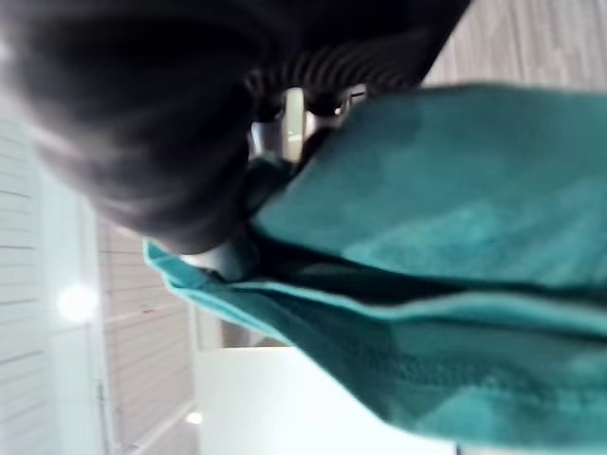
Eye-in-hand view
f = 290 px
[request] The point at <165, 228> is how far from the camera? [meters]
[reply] 0.069m
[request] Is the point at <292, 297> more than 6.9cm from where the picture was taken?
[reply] Yes
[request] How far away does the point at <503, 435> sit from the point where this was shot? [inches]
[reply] 3.3in
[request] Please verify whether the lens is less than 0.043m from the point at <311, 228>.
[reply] No
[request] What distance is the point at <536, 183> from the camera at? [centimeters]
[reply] 8.5cm
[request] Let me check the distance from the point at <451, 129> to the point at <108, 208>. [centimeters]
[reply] 9.0cm
